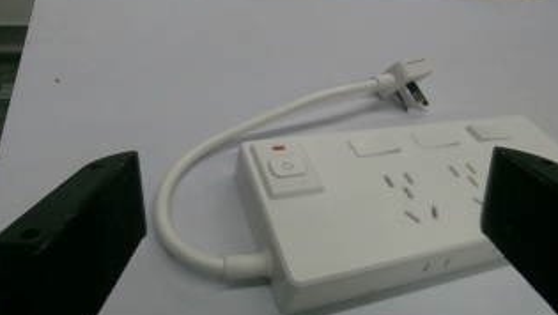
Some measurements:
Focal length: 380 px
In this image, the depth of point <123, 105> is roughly 247mm.
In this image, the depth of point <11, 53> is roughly 1363mm.
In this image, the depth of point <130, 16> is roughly 336mm.
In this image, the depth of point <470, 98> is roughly 331mm.
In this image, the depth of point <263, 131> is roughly 252mm.
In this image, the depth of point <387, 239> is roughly 176mm.
